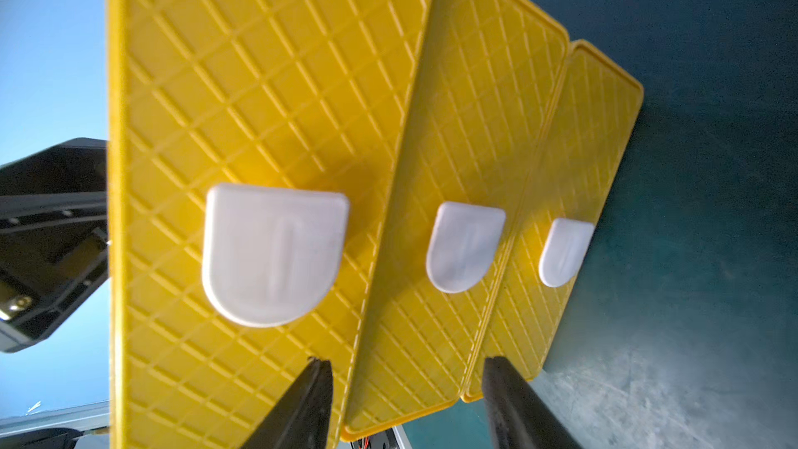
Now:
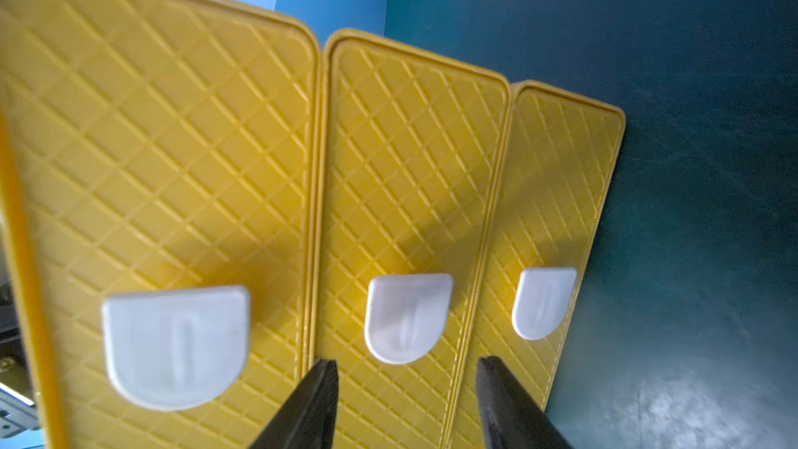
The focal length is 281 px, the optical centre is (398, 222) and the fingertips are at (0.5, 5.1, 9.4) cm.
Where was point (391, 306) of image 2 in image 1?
[454, 231]
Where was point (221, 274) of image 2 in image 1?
[314, 184]
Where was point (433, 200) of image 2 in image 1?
[495, 138]
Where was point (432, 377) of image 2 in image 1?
[465, 315]
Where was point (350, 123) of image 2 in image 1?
[442, 44]
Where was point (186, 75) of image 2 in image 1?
out of view
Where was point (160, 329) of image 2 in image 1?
[263, 229]
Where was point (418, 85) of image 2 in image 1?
[502, 21]
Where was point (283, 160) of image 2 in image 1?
[392, 68]
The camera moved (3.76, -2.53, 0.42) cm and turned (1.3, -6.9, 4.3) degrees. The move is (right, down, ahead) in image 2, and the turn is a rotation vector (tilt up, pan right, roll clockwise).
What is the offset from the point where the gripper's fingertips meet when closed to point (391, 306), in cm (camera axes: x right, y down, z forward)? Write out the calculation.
Match in image 1: (454, 231)
Lens distortion: small
Corrected for the turn = (454, 231) rotated by (-1.3, 6.9, -4.3) degrees = (491, 232)
Disparity in x = 491 - 391 = 100 px
Pixels from centre = 491 - 398 = 93 px
Depth = (focal length * move right - pixels from centre * move ahead) / disparity = (281 * 3.76 - 93 * 0.42) / 100 = (1056.56 - 39.06) / 100 = 1017.5 / 100 = 10.2 cm
Right of the camera ≈ -0.3 cm
Down from the camera ≈ 2.8 cm
Offset = (right, down, depth) - fingertips = (-0.3, 2.8, 10.2) - (0.5, 5.1, 9.4) = (-0.8, -2.3, 0.8) cm
Between the fingers? no
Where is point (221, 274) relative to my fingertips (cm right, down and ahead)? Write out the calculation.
Match in image 1: (314, 184)
Lens distortion: small
Corrected for the turn = (314, 184) rotated by (-1.3, 6.9, -4.3) degrees = (348, 196)
Disparity in x = 348 - 221 = 127 px
Pixels from centre = 348 - 398 = -50 px
Depth = (focal length * move right - pixels from centre * move ahead) / disparity = (281 * 3.76 - (-50) * 0.42) / 127 = (1056.56 - (-21)) / 127 = 1077.56 / 127 = 8.5 cm
Right of the camera = (x - centre x) * depth / focal length = (221 - 398) * 8.5 / 281 = -5.4 cm
Down from the camera = (y - centre y) * depth / focal length = (274 - 222) * 8.5 / 281 = 1.6 cm
Offset = (right, down, depth) - fingertips = (-5.4, 1.6, 8.5) - (0.5, 5.1, 9.4) = (-5.9, -3.5, -0.9) cm
Between the fingers? no
